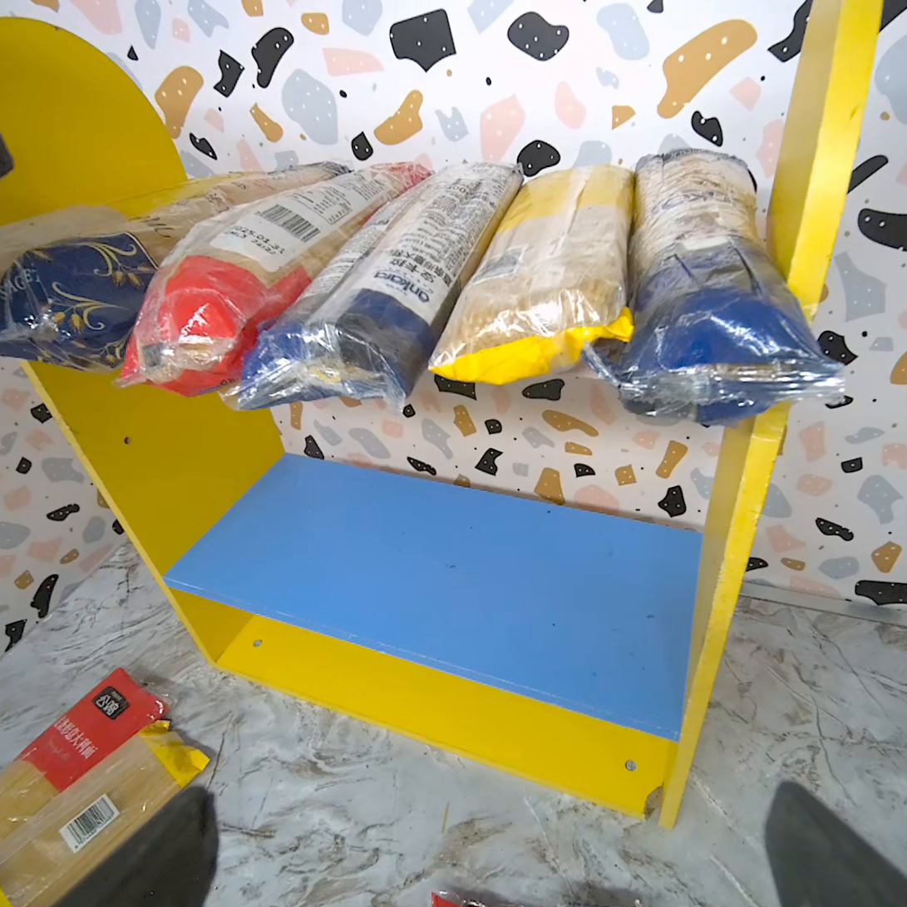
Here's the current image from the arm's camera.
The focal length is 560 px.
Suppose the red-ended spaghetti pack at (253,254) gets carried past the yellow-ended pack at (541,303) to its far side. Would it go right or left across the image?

Right.

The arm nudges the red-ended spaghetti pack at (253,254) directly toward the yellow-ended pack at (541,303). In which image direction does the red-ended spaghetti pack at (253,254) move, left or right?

Right.

